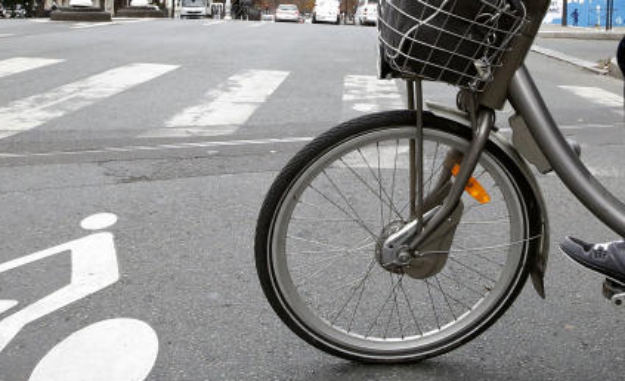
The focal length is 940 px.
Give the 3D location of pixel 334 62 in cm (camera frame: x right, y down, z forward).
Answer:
(33, -184, 1357)

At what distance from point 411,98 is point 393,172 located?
23 centimetres

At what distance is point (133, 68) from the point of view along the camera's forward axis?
11.8 metres

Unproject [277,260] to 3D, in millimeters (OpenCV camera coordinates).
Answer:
(-95, 196, 2672)

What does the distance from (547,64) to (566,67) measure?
0.62 meters

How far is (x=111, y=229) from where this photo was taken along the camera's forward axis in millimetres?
4338

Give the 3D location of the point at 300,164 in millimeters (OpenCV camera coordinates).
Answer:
(-29, -70, 2562)

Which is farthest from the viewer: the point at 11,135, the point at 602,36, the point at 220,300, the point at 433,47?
the point at 602,36

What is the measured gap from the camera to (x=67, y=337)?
298 centimetres

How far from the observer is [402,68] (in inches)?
90.7

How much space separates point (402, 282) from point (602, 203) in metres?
0.71

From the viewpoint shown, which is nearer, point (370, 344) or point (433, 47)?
point (433, 47)

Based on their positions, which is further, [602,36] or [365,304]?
[602,36]

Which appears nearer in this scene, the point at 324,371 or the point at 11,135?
the point at 324,371

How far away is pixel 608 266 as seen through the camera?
8.16ft

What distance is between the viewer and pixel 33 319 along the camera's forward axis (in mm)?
3135

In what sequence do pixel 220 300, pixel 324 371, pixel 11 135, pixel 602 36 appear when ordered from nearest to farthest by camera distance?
pixel 324 371 → pixel 220 300 → pixel 11 135 → pixel 602 36

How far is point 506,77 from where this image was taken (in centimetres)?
243

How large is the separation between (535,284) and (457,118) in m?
0.54

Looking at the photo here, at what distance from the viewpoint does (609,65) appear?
13347 mm

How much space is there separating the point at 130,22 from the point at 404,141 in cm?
2892

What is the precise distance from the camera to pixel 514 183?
260 cm

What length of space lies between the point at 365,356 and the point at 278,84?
786cm
